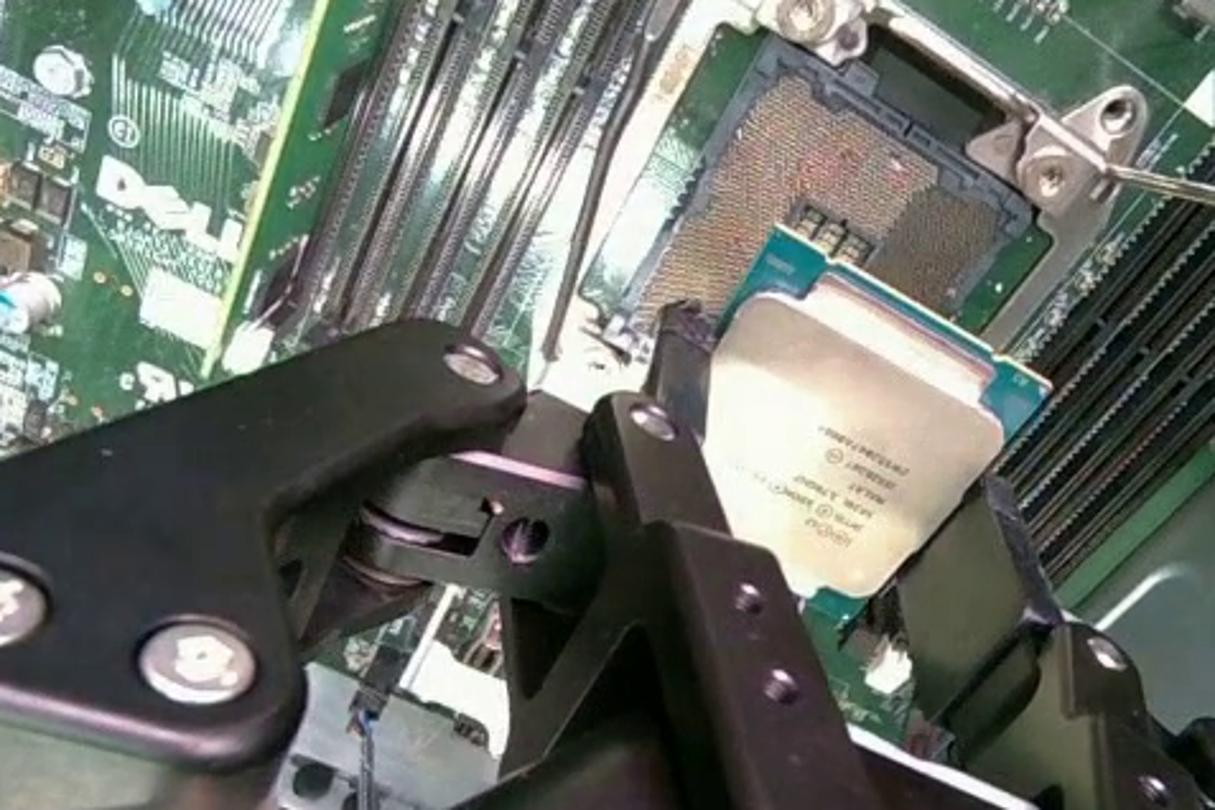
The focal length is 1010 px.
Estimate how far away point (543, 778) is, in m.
0.069
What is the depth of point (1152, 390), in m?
0.182
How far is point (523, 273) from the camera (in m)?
0.176
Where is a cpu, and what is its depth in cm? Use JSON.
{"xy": [862, 490], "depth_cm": 15.0}
